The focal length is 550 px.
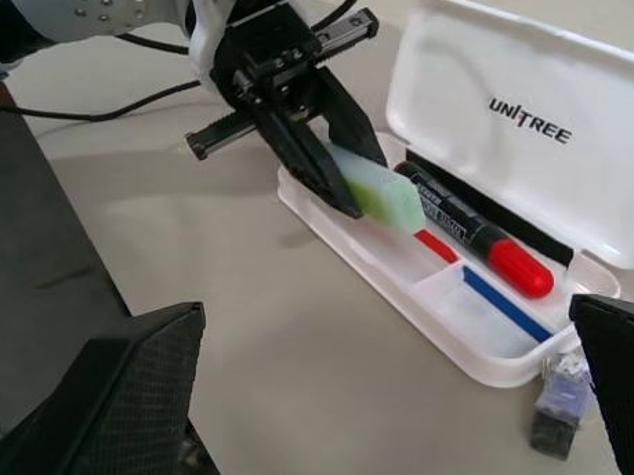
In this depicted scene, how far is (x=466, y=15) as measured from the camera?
29.5 cm

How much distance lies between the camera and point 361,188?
25.1 cm

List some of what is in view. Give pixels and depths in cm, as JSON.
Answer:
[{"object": "open pencil case", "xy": [562, 133], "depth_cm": 26.0}, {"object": "red marker", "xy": [473, 235], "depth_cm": 27.3}, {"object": "green highlighter", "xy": [376, 191], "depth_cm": 24.4}]

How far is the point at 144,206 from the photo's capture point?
13.66 inches

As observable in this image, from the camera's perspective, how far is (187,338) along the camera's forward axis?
9.1 cm

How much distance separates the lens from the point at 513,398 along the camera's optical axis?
0.213 m

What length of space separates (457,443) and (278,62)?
0.178m

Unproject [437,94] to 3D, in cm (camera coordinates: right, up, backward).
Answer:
(7.1, 8.4, -32.3)

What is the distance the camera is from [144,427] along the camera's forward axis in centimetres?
7.3

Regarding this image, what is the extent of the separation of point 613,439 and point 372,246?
0.695 ft

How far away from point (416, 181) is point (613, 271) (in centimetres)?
11.4

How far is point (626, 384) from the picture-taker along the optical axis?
0.079 metres

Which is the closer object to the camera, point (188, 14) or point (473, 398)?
point (473, 398)

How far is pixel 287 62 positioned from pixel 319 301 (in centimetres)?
11.2

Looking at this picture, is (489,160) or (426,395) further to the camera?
(489,160)

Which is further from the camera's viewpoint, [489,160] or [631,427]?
[489,160]

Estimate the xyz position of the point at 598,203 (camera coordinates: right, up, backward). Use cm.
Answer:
(13.2, 1.6, -24.9)

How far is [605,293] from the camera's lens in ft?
0.794
